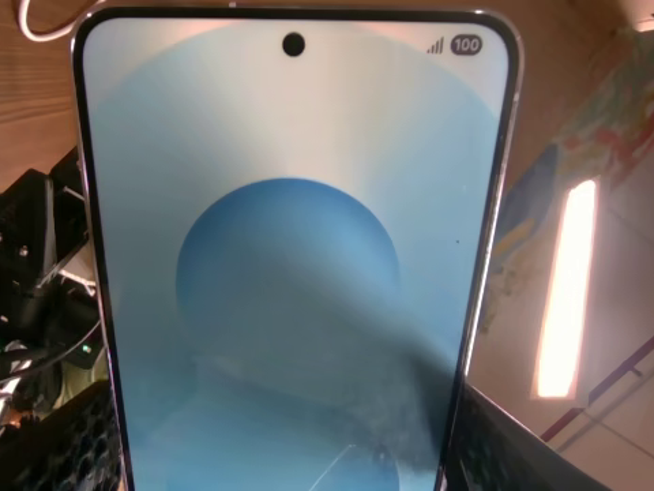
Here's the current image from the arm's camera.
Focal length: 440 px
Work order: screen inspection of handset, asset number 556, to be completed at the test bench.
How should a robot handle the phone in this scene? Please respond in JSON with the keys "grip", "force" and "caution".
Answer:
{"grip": "hold by the two long side edges", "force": "gentle but secure", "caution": "avoid pressing on or scratching the screen"}
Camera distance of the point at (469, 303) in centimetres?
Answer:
Roughly 8.6 centimetres from the viewpoint.
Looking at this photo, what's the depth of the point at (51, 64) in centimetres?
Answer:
It's about 57.7 centimetres away.
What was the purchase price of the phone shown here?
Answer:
The photo does not show its price.
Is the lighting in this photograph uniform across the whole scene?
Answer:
No, a glowing panel on the right is much brighter than the dark areas at the lower left.
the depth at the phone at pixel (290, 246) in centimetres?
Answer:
I'd say 8.1 centimetres.
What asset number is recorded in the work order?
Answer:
Asset number 556.
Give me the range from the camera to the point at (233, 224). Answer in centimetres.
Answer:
The camera is 7.9 centimetres from the point at (233, 224).
